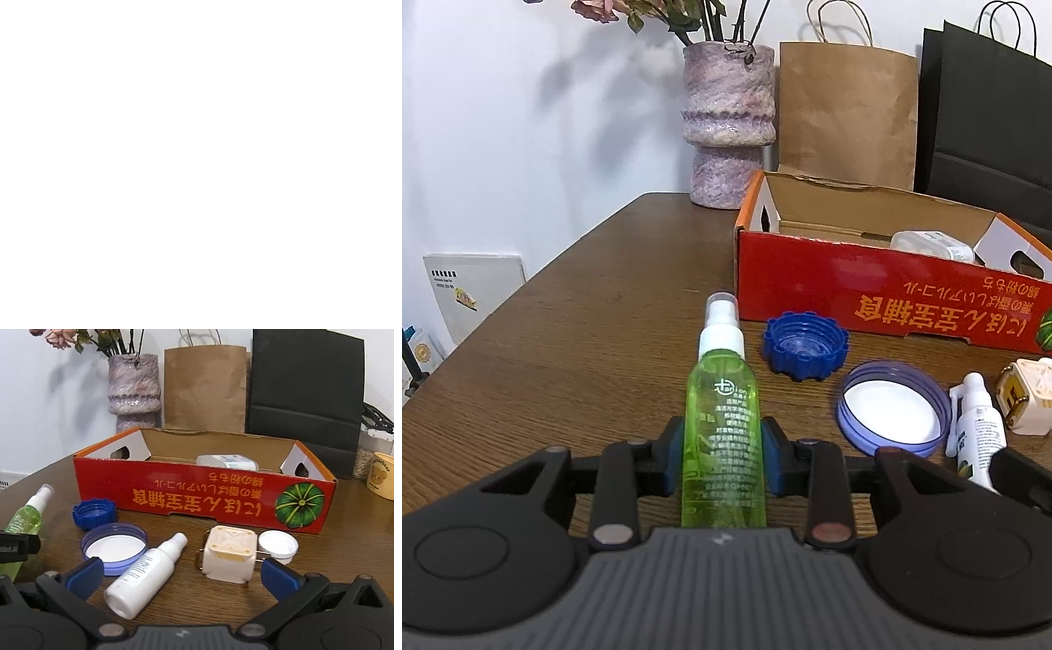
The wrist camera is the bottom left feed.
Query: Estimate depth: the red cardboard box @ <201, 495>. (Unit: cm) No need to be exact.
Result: Roughly 27 cm.
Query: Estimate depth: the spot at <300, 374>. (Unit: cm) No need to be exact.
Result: Roughly 43 cm.
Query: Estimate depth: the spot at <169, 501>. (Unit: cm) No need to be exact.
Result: Roughly 29 cm.
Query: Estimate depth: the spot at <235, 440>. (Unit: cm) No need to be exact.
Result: Roughly 47 cm.
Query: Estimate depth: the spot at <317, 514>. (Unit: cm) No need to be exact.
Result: Roughly 26 cm.
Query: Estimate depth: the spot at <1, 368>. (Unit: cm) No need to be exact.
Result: Roughly 68 cm.
